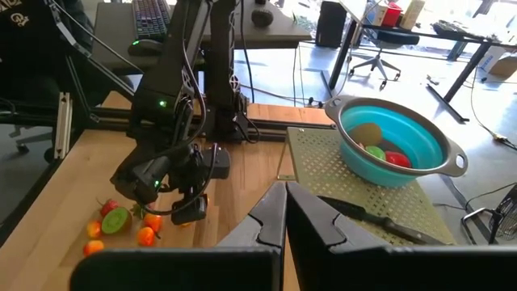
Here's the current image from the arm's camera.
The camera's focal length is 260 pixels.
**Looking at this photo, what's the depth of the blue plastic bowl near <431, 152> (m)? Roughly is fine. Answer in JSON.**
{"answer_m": 0.46}

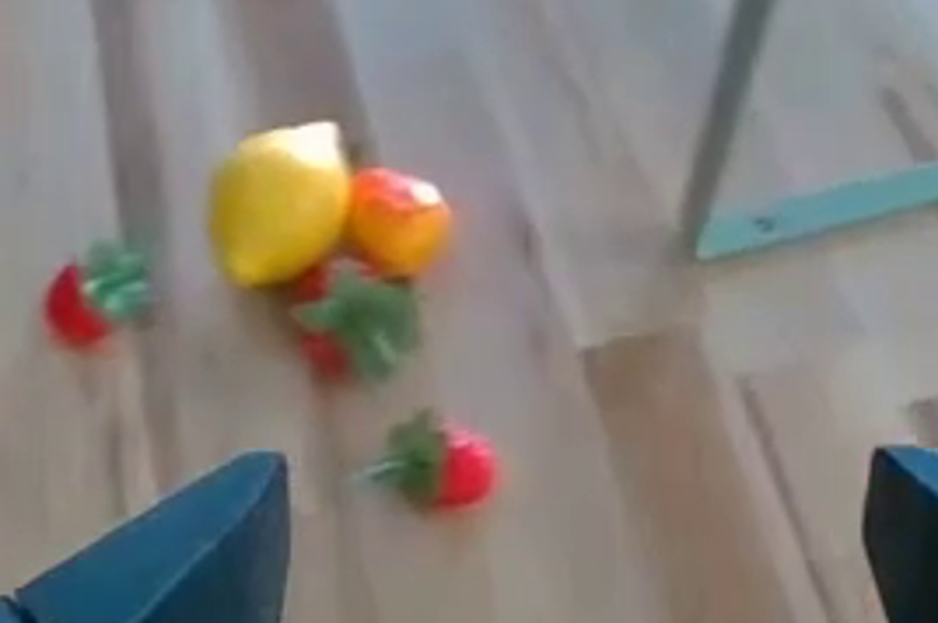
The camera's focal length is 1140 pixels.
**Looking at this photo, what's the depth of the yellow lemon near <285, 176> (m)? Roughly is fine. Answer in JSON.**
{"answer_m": 0.34}

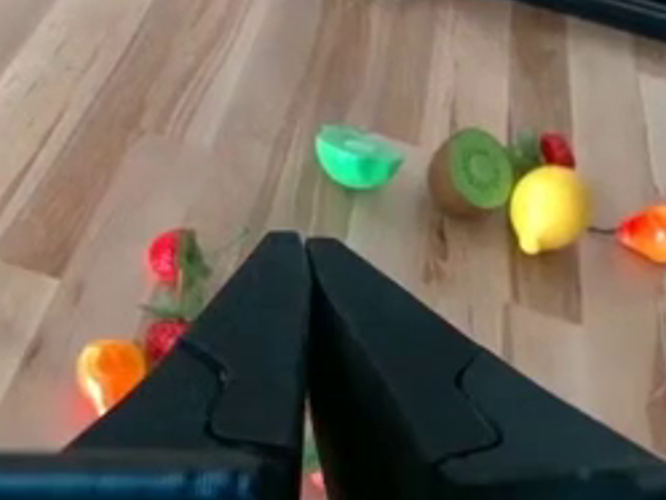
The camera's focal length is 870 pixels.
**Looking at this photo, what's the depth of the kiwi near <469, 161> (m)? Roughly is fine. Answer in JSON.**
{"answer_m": 0.48}

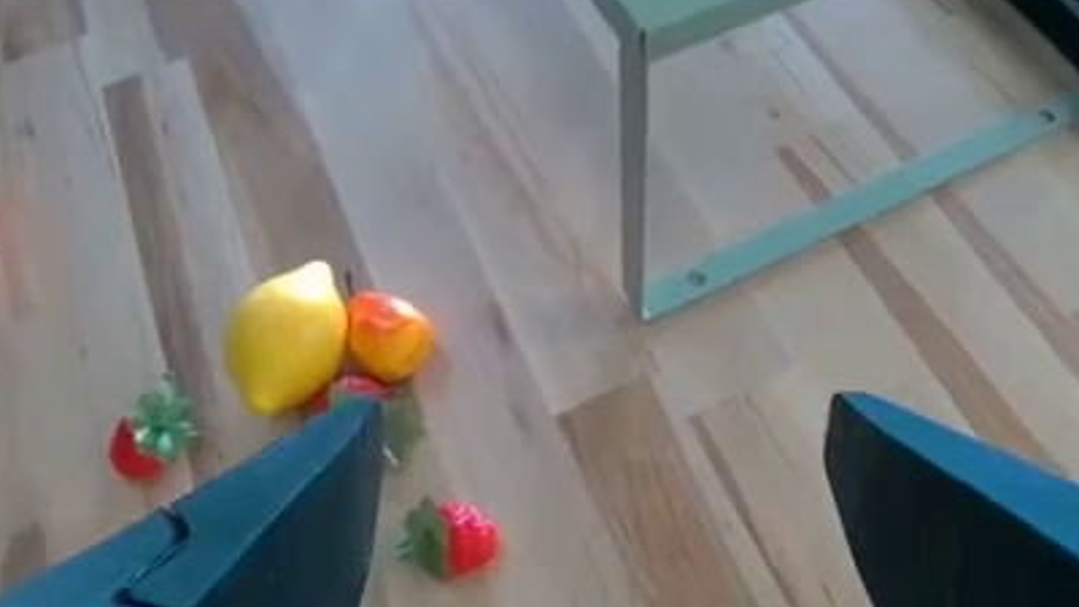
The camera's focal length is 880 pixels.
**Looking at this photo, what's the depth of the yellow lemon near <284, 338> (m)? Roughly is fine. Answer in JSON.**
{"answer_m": 0.31}

